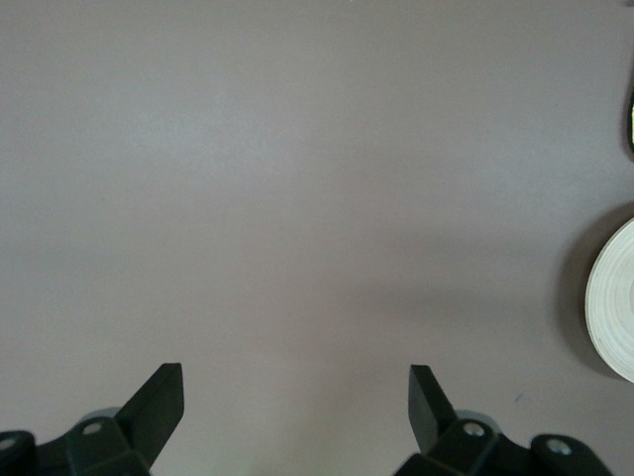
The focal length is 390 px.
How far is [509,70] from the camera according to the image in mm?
564

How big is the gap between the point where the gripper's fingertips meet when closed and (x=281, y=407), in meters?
0.538

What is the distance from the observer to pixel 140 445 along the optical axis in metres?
0.119

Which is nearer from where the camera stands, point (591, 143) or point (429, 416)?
point (429, 416)

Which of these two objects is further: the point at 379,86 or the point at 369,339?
the point at 369,339

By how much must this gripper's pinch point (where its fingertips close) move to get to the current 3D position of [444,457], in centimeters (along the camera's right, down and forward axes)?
(4.2, -0.8, -6.8)

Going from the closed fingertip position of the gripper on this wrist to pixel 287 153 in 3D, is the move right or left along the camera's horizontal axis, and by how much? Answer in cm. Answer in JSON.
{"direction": "left", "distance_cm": 3.9}

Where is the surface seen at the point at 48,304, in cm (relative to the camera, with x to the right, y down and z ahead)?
(-45.6, 10.5, 63.8)

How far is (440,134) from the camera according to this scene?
0.580 metres

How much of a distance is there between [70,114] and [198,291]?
33.8cm

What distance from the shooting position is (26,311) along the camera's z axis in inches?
25.22

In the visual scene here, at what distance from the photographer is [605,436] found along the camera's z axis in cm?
64.4

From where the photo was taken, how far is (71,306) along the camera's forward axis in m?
0.637

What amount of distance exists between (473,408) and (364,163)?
44.7 cm

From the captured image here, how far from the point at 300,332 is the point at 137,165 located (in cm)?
37.3

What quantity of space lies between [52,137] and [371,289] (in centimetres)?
55.9

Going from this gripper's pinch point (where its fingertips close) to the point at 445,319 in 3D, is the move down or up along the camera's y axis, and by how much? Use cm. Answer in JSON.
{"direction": "down", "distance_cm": 6.4}

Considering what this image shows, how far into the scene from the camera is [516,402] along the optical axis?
2.099 ft

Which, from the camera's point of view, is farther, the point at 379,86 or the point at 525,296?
the point at 525,296

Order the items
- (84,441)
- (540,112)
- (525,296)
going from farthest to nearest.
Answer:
(525,296) > (540,112) > (84,441)

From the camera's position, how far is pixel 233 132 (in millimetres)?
588

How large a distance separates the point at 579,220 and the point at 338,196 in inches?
14.87

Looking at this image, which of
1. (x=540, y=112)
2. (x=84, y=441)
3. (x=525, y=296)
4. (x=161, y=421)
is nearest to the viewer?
(x=84, y=441)

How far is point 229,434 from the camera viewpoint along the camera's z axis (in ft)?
2.178

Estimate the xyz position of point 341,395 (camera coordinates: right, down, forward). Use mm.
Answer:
(36, 258, 646)

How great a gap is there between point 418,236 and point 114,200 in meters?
0.486

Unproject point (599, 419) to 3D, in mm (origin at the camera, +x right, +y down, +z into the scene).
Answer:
(470, 298, 640)
